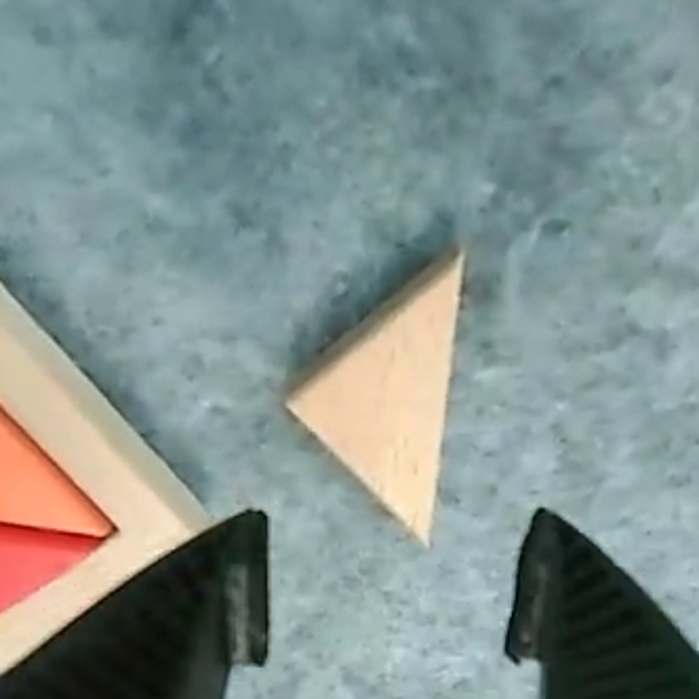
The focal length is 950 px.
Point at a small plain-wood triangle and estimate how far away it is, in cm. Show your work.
Location: (390, 390)
Edge pixels: (297, 378), (448, 396)
Size in the image = √((448 - 297)² + (396 - 378)²) = 152 px
Real size ≈ 2.3 cm
Depth = focal length · real size / size in the image = 950 · 2.3 / 152 = 14.4 cm
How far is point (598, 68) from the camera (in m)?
0.131
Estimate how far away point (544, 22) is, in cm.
12.9
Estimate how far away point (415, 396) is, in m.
0.141
